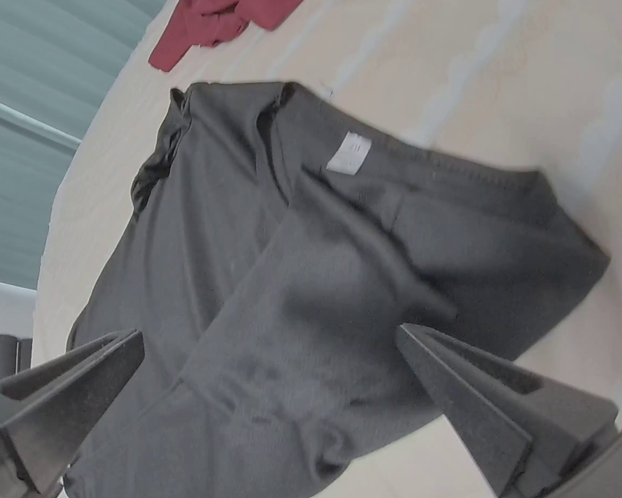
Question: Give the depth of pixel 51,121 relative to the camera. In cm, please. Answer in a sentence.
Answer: Pixel 51,121 lies at roughly 102.2 centimetres from the camera.

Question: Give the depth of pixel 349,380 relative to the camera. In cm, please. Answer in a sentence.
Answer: Pixel 349,380 lies at roughly 12.8 centimetres from the camera.

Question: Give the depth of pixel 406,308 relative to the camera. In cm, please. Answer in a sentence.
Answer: Pixel 406,308 lies at roughly 12.2 centimetres from the camera.

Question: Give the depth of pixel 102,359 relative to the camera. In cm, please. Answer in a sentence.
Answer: Pixel 102,359 lies at roughly 6.4 centimetres from the camera.

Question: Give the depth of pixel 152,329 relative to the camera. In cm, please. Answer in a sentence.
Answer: Pixel 152,329 lies at roughly 22.6 centimetres from the camera.

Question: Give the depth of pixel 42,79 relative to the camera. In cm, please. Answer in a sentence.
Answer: Pixel 42,79 lies at roughly 83.8 centimetres from the camera.

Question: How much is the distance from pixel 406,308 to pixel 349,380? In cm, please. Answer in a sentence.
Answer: Taking depth into account, pixel 406,308 and pixel 349,380 are 4.2 centimetres apart.

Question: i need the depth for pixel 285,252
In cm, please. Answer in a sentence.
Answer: Relative to the camera, pixel 285,252 sits at a depth of 16.6 centimetres.

